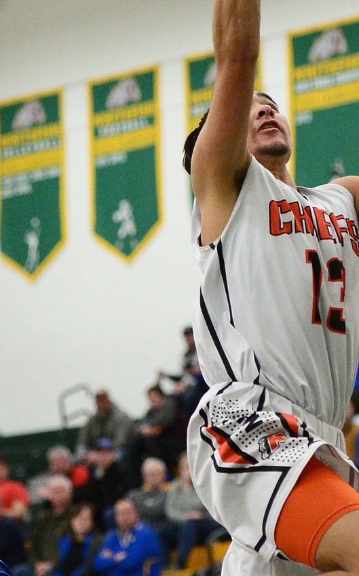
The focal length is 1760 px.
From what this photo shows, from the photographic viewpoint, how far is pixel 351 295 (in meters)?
5.17

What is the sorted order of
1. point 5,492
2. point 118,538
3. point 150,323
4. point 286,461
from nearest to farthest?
point 286,461, point 118,538, point 5,492, point 150,323

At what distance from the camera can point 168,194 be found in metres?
24.0

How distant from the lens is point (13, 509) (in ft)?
66.1

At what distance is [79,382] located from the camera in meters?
25.0

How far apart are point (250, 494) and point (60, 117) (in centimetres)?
2102

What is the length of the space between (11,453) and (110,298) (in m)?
2.81

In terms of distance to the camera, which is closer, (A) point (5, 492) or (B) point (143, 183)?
(A) point (5, 492)

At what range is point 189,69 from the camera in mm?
24056

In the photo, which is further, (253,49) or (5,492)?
(5,492)

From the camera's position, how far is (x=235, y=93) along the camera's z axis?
4866 millimetres

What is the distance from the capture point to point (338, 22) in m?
22.4

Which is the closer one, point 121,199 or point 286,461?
point 286,461

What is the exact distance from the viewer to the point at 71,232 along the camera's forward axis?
2510 centimetres

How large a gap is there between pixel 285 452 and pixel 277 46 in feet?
60.9

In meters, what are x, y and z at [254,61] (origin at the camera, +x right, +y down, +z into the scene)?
(0.21, -0.64, 5.05)

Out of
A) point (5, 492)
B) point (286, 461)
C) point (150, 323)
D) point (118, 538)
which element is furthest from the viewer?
point (150, 323)

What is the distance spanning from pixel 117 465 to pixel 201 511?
6.48 ft

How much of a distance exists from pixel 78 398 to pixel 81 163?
10.9ft

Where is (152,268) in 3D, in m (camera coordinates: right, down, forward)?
(-0.37, -0.26, 24.18)

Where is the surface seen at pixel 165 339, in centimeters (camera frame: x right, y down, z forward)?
(-19, 70, 2396)

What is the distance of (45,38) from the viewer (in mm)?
25990

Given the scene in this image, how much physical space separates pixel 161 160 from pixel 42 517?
6618mm
